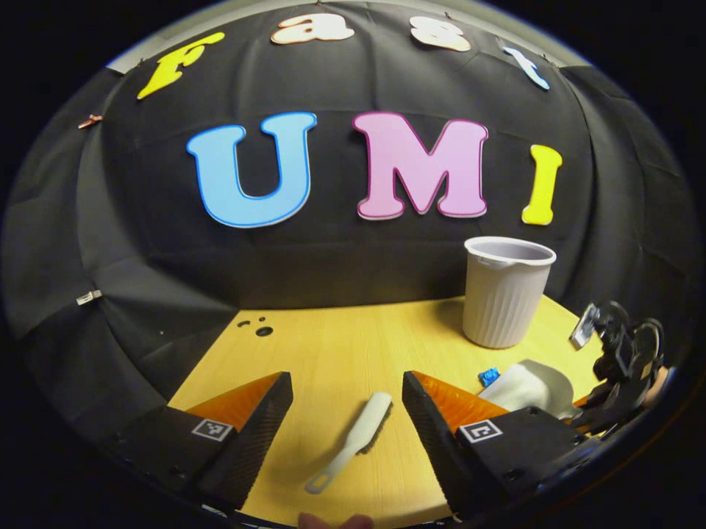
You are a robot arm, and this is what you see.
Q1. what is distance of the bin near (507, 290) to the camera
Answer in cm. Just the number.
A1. 38.0

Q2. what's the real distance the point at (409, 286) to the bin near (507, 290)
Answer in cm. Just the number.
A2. 26.4

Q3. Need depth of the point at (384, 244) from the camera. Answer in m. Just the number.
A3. 0.535

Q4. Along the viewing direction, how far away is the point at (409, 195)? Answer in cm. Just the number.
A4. 47.5

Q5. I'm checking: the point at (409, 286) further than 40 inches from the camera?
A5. No

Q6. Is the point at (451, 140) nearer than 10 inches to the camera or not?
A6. No

